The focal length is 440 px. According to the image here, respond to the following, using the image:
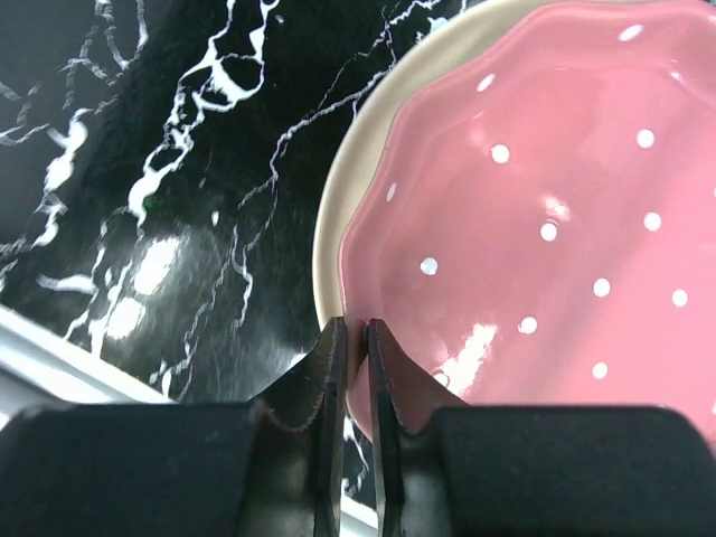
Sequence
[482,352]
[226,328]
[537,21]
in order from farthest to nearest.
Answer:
[226,328] → [482,352] → [537,21]

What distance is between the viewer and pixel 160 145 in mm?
177

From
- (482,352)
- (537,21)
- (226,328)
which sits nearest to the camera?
(537,21)

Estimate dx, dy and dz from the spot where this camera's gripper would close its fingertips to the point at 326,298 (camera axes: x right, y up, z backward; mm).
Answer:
(-12, 10, -21)

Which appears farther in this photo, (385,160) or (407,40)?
(407,40)

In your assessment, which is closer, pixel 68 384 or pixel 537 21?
pixel 537 21

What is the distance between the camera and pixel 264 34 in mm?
173

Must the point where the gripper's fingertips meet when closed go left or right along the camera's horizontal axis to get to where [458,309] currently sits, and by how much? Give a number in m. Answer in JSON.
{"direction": "right", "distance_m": 0.036}

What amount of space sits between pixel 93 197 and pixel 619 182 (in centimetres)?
20.5

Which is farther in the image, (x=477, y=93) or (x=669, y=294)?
(x=669, y=294)

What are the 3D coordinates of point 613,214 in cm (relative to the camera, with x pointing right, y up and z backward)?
(9.2, 2.2, -15.9)

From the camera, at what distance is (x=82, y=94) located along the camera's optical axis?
0.17 meters

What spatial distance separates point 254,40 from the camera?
0.568ft

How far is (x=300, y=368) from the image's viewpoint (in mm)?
99

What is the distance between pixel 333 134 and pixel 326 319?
76 mm

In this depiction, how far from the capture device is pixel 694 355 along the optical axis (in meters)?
0.17

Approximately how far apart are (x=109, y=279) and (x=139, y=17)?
0.11 metres

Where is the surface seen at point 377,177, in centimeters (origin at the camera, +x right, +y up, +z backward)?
(0.5, 3.2, -14.5)

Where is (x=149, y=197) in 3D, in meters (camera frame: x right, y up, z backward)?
(-0.088, 0.031, -0.180)

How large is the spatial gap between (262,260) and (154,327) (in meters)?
0.06

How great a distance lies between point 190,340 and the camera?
0.19 meters

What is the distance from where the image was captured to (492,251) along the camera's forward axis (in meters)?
0.16

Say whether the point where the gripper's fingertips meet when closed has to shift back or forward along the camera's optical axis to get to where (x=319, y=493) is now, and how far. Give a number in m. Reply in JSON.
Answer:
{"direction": "back", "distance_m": 0.083}

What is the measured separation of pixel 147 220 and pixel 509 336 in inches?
6.00

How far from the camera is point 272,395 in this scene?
0.08 m

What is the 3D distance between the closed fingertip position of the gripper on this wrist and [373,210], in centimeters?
4.1

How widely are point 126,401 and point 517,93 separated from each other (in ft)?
0.66
